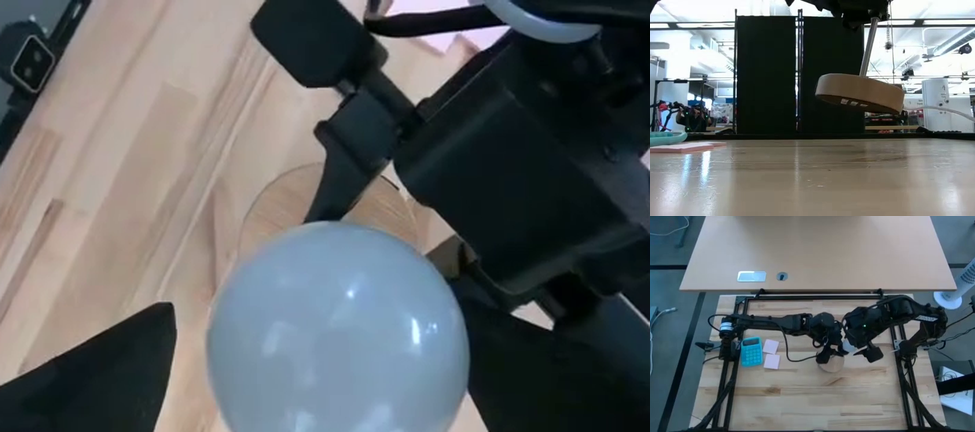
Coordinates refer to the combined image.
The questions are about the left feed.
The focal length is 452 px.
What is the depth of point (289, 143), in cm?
46.8
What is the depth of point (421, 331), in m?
0.092
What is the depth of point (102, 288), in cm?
43.4
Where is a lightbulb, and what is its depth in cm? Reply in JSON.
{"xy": [335, 352], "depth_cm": 9.1}
